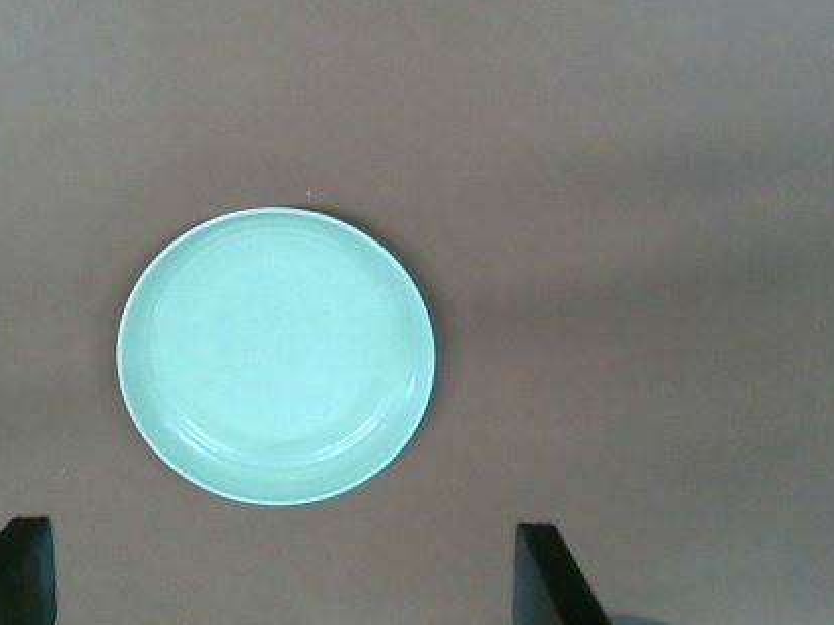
Query: If I wanted my jaws lined up with the blue plate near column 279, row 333, how far would I slide sideways? A rough figure will do.
Result: Left: 3 cm.
Query: how far forward along the tool axis is the blue plate relative to the finger tips
A rough figure will do.
Result: 34 cm.
